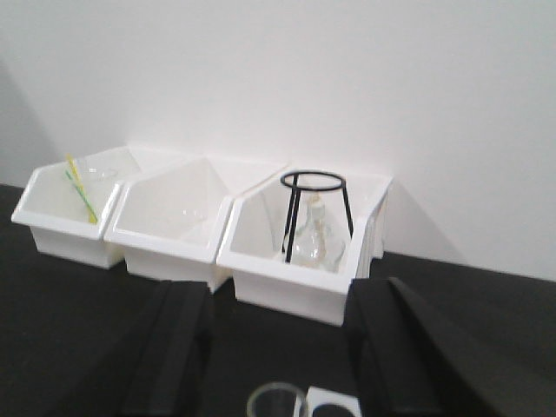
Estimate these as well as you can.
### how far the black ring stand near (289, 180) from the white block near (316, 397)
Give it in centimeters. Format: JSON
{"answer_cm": 34.9}

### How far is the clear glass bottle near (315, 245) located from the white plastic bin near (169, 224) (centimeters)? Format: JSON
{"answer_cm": 22.3}

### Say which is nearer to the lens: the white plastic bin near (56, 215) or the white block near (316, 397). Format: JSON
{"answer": "white block"}

